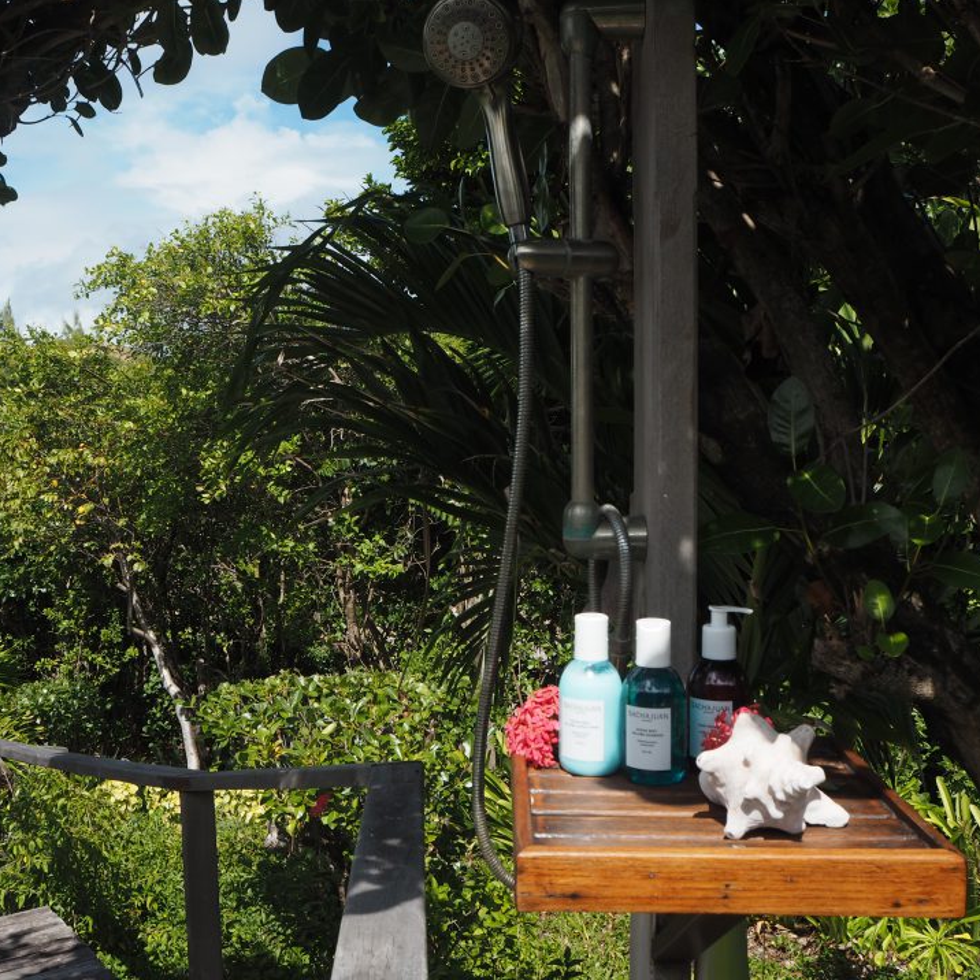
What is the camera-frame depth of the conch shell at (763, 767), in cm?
79.6
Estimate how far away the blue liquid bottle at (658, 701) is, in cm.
93.4
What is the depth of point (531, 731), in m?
1.025
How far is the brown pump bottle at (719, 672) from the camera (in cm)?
96.0
